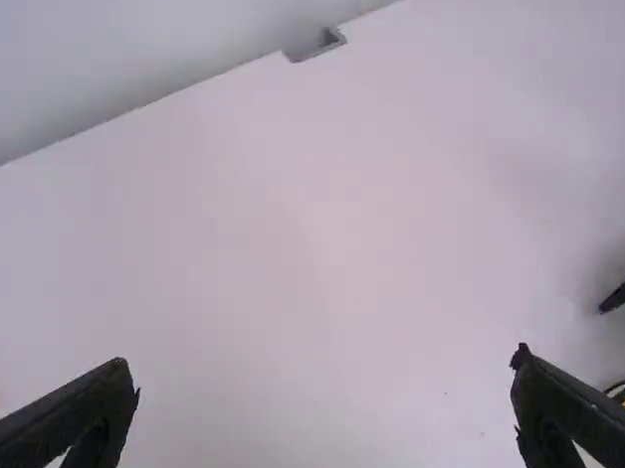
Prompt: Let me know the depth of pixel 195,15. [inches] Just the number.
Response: 14.2

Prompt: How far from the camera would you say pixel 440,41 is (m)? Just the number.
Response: 0.394

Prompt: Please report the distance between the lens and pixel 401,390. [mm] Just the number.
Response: 226

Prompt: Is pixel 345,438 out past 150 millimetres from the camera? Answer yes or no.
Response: yes

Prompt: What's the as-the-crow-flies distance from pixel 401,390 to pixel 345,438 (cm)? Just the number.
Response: 4.2

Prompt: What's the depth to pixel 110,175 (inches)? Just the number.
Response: 12.9

